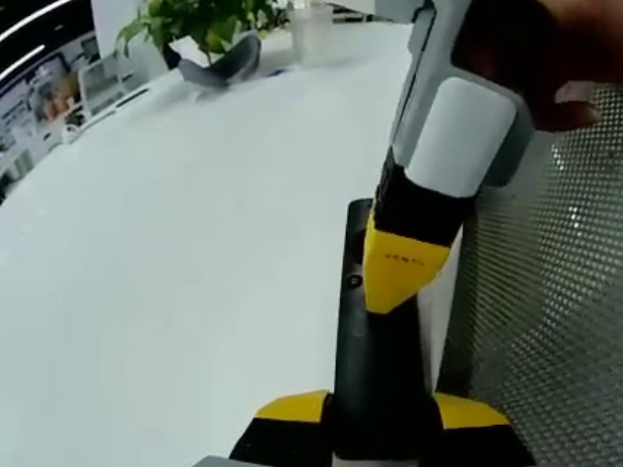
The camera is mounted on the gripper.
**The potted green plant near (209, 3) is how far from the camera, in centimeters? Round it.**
47 centimeters

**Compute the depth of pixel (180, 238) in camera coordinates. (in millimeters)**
228 millimeters

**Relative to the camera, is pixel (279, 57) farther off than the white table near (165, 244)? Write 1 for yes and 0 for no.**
1

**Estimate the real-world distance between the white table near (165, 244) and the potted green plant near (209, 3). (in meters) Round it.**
0.53 meters

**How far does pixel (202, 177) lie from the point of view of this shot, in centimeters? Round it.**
29 centimeters

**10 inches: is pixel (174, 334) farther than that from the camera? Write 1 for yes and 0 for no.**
0

